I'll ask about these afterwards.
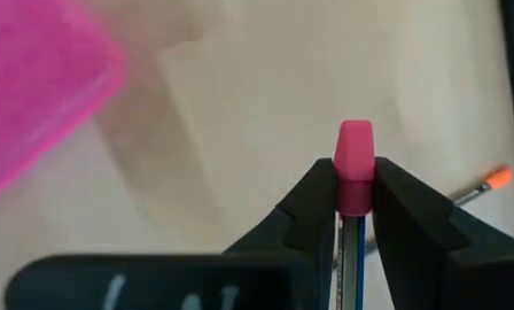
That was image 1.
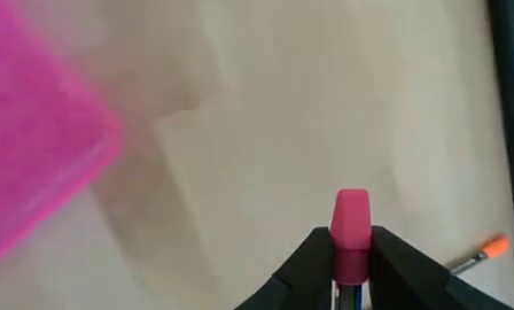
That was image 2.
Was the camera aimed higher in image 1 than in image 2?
no
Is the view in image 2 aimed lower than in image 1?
no
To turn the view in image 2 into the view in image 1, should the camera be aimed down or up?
down
